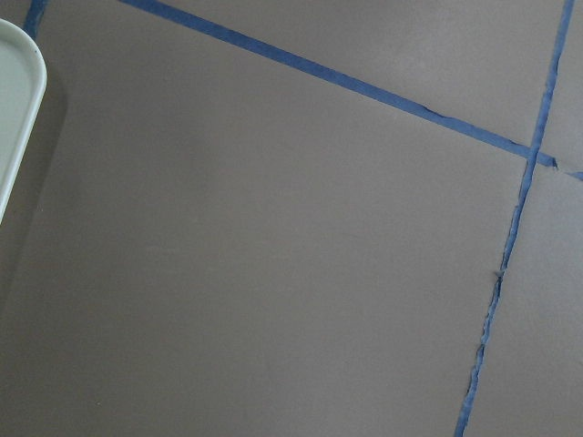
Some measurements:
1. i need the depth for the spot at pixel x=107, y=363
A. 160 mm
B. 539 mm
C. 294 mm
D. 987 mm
C.
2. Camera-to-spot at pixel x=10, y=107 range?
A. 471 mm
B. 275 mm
B.
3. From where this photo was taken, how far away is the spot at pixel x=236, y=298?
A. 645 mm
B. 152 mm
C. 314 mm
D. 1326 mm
C.
